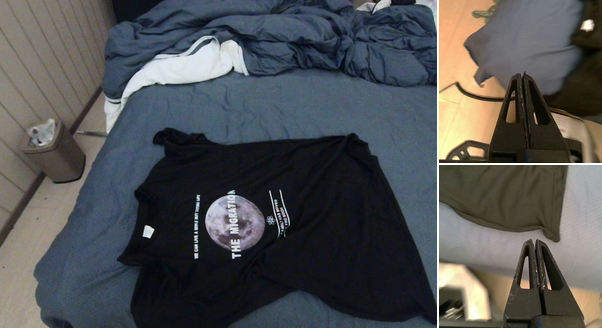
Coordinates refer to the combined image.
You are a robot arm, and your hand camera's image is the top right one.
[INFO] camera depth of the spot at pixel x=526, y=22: 37.8 centimetres
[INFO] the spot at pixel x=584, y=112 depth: 49.1 centimetres
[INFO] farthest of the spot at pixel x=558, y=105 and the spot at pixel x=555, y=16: the spot at pixel x=558, y=105
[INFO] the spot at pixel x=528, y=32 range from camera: 37.8 centimetres
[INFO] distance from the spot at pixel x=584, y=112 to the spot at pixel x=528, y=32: 31.2 centimetres
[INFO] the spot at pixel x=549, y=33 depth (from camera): 38.4 centimetres
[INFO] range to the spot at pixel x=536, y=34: 38.0 centimetres
